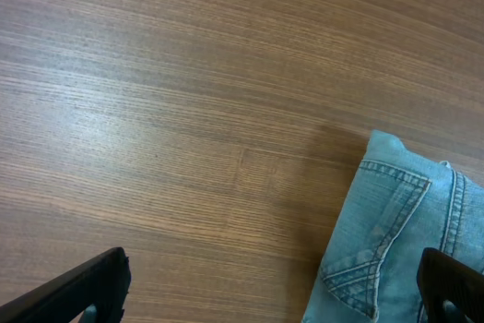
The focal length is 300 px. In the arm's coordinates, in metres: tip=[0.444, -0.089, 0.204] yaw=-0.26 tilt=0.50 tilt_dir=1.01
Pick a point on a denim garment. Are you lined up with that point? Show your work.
Denim garment: pixel (416, 207)
Going straight down, the gripper lands at: (242, 193)
Gap right in the picture ≈ 0.128 m
Gap up in the picture ≈ -0.001 m
Picture right, in the arm's axes = (cos(yaw), sin(yaw)) = (cos(-0.26), sin(-0.26)) = (0.966, -0.257)
Picture up, in the arm's axes = (-sin(yaw), cos(yaw)) = (0.257, 0.966)
Move = gap right * picture right + gap up * picture up = 0.128 * (0.966, -0.257) + (-0.001) * (0.257, 0.966) = (0.123, -0.034) m
Target = tip + move = (0.444, -0.089) + (0.123, -0.034) = (0.567, -0.123) m
Distance to move = sqrt(0.123^2 + (-0.034)^2) = 0.128 m
Lined up (within 0.02 m)? 0.128 >= 0.02, so no
